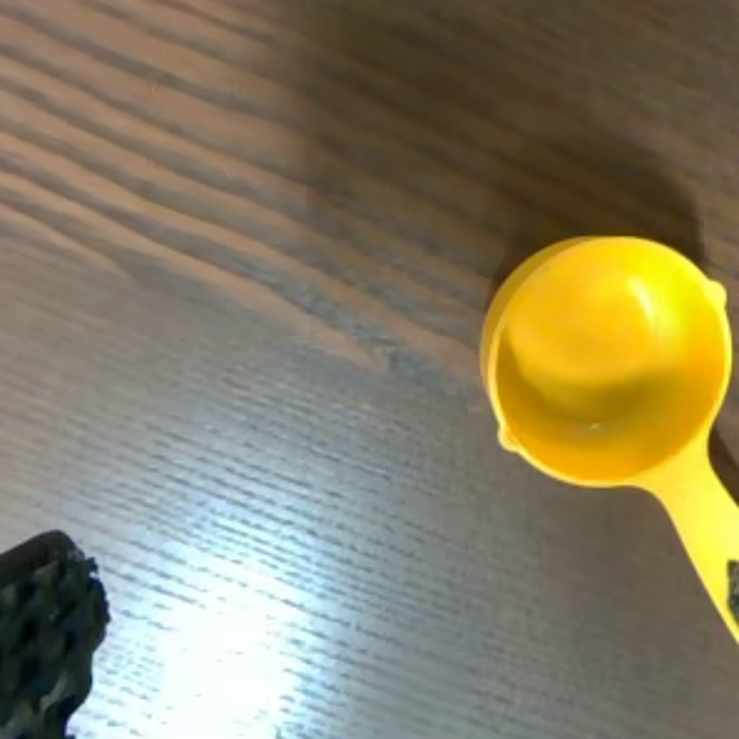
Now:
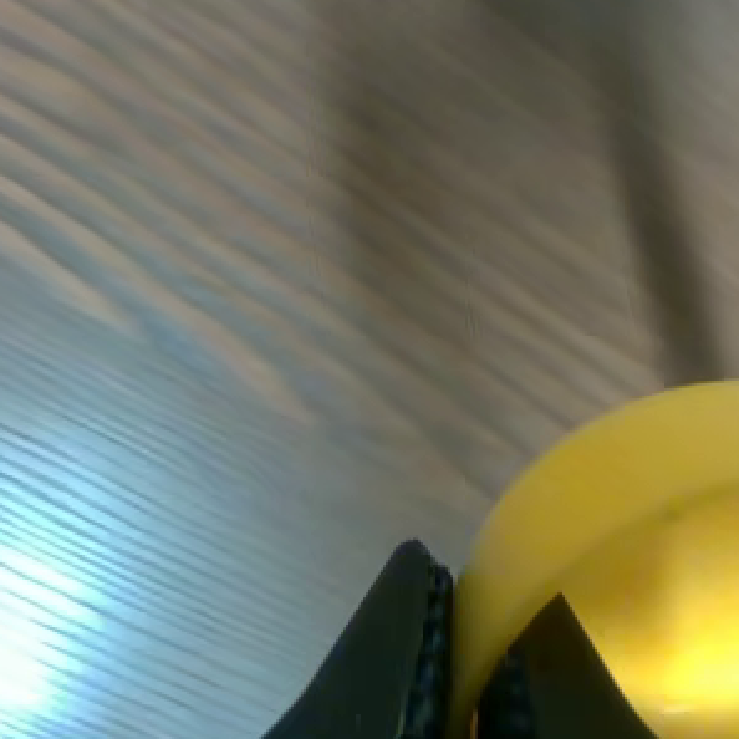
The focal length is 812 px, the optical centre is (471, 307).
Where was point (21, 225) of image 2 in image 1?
[264, 280]
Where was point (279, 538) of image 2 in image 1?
[551, 553]
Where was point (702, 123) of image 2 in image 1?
out of view
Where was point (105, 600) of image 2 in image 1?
[395, 632]
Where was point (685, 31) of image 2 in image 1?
out of view
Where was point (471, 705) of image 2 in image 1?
on the gripper
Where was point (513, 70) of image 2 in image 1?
[719, 33]
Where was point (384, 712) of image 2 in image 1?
on the gripper
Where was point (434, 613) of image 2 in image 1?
on the gripper
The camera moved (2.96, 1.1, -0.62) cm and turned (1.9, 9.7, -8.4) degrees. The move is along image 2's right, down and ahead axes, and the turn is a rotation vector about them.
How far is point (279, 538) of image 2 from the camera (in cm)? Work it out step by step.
Match in image 1: (551, 553)
Lens distortion: small
Without the rotation = (551, 553) rotated by (-1.9, -9.7, 8.4) degrees = (374, 582)
Parallax in x = 374 − 279 = 95 px
Pixels from centre = 374 − 471 = -97 px
Depth = (focal length × move right − pixels from centre × move ahead) / parallax = (812 × 2.96 − (-97) × (-0.62)) / 95 = (2403.52 − 60.14) / 95 = 2343.38 / 95 = 24.7 cm
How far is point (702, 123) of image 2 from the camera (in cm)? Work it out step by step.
Match in image 1: out of view, so can't triangulate
Estimated depth ≈ 27.8 cm
